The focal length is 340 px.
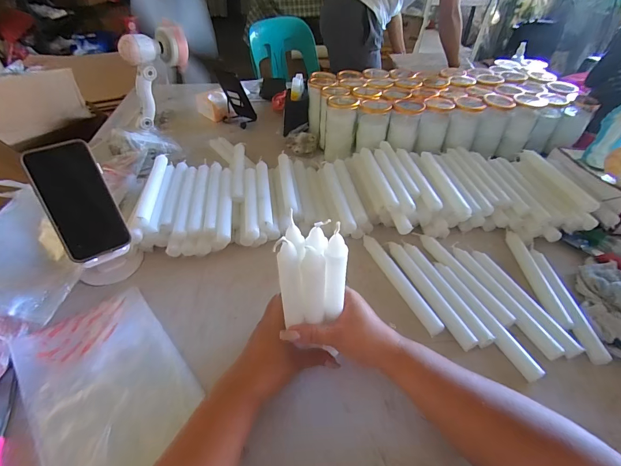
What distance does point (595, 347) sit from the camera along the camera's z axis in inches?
17.23

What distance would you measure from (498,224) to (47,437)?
70.9cm

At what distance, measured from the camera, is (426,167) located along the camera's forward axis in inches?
26.76

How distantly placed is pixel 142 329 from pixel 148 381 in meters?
0.074

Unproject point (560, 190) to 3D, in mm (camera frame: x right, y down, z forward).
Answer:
(463, -79, 627)

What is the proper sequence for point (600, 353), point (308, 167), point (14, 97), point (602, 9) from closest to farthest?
point (600, 353)
point (308, 167)
point (14, 97)
point (602, 9)

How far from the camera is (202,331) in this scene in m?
0.461

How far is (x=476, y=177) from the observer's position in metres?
0.667

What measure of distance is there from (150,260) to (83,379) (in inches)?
8.13

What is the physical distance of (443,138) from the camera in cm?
78.7

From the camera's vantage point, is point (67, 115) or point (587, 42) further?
point (587, 42)

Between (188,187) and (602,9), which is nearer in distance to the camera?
(188,187)

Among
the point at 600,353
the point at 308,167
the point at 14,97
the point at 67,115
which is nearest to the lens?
the point at 600,353

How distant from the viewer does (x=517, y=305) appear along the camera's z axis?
1.559 feet

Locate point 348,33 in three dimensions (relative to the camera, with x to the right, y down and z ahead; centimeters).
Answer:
(15.8, -83.1, 140.7)

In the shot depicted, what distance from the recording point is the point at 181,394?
0.396 m

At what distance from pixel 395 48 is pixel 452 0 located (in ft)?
1.878

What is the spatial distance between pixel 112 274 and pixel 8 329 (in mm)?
142

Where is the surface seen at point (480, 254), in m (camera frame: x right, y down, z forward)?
(0.281, 0.036, 0.558)

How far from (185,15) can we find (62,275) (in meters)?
0.546

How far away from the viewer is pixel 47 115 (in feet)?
3.464

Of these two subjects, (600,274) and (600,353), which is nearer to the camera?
(600,353)

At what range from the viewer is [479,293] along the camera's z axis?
0.495 m
